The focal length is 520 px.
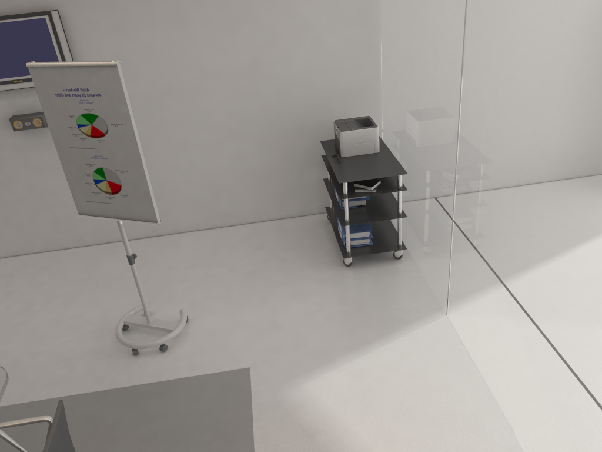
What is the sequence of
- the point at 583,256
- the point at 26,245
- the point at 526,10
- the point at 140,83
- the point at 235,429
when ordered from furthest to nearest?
the point at 26,245 → the point at 140,83 → the point at 235,429 → the point at 526,10 → the point at 583,256

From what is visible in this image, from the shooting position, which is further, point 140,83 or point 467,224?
point 140,83

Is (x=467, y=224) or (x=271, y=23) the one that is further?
(x=271, y=23)

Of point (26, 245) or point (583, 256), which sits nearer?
point (583, 256)

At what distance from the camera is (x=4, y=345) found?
13.6 feet

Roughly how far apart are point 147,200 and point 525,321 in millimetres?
2367

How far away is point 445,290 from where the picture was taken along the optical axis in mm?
3914

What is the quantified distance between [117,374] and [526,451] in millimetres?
2717

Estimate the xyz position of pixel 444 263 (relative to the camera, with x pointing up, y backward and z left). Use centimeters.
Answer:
(-28, -384, -106)

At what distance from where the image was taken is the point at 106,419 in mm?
3391

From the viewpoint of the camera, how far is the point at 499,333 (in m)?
3.04

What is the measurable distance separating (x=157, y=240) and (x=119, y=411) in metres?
2.23

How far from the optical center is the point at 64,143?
3387 millimetres

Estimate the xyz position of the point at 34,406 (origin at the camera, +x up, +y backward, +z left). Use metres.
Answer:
(-1.23, -3.54, 1.81)

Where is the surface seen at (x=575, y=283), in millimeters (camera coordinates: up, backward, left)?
(-244, -2196, -1157)

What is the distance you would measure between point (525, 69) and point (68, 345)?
3690mm

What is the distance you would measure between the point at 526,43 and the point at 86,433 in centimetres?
333

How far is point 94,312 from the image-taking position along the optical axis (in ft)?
14.4

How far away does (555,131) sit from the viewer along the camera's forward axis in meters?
2.19

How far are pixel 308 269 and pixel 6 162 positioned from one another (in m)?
2.99

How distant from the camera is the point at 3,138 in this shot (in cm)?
477

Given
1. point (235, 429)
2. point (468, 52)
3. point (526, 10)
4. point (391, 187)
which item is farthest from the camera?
point (391, 187)

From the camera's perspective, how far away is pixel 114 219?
3.57 meters
